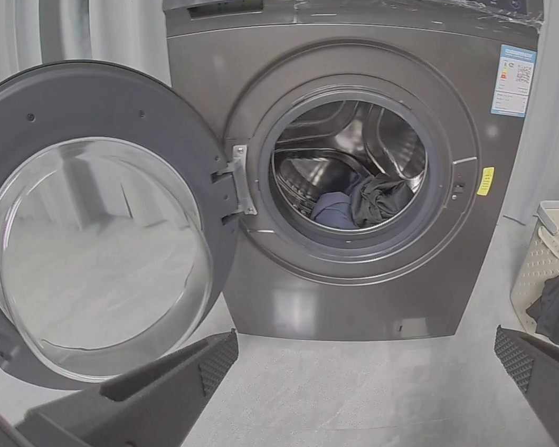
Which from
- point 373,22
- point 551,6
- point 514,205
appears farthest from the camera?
point 514,205

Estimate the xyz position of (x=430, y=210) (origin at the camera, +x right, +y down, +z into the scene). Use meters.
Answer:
(0.272, -0.021, 0.448)

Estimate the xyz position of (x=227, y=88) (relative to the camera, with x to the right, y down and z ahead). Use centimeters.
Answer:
(-9.1, -20.9, 41.7)

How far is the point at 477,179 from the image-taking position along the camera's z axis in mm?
388

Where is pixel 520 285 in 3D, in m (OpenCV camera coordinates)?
(0.703, 0.211, 0.613)

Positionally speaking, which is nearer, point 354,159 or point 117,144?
point 117,144

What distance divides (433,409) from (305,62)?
75.8 centimetres

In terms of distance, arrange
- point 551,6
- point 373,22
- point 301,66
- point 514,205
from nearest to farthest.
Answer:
point 373,22
point 301,66
point 551,6
point 514,205

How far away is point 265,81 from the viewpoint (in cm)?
40.2

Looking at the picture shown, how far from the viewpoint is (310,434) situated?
53.1 cm

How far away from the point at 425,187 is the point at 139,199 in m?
1.213

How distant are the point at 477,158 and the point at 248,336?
0.727 meters

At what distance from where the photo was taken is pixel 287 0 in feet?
1.038

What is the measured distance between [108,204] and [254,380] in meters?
1.148

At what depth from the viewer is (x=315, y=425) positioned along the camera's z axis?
546 millimetres

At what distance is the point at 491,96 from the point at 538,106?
84.6cm

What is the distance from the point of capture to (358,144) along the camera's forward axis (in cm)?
69.6

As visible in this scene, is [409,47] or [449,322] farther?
[449,322]

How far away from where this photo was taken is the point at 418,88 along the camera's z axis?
34.7 cm

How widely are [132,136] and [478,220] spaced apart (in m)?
0.579

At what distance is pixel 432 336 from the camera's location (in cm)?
63.8

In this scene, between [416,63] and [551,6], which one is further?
[551,6]

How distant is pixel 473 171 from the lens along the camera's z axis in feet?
1.269
